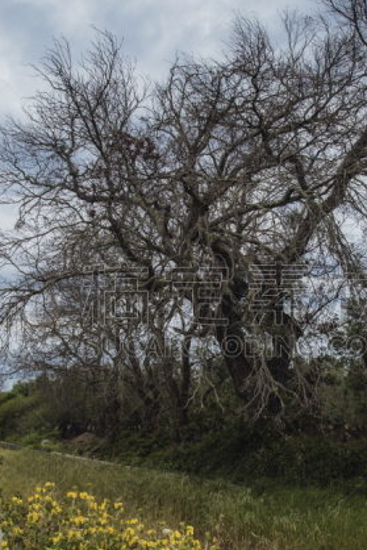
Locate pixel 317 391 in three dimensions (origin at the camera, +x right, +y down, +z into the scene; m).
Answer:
(2.15, 1.86, 9.11)

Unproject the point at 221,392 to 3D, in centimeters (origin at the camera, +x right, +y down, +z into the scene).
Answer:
(92, 283, 1386)

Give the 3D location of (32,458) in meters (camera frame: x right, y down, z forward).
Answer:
(-3.33, 4.07, 13.04)

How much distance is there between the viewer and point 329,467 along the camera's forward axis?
9.60 metres

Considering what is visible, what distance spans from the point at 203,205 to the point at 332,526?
5.63 metres

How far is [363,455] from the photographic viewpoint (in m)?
9.70

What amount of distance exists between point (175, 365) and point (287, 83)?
219 inches

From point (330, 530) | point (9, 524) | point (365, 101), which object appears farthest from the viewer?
point (365, 101)

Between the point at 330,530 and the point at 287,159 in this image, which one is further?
the point at 287,159

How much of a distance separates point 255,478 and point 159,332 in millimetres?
3327

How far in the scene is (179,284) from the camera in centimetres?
953

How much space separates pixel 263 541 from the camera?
599cm

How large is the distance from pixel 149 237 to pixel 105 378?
8.26ft

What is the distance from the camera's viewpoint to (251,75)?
10.4 metres

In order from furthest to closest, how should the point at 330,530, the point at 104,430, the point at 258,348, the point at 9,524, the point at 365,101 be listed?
the point at 104,430, the point at 365,101, the point at 258,348, the point at 330,530, the point at 9,524

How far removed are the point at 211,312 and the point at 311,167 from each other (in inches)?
122

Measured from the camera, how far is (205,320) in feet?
31.3

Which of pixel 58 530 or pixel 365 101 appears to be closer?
pixel 58 530

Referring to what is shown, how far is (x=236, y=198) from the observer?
377 inches

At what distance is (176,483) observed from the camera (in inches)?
366

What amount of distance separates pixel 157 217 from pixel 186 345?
7.54 feet

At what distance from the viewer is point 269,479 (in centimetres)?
989

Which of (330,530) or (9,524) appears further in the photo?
(330,530)
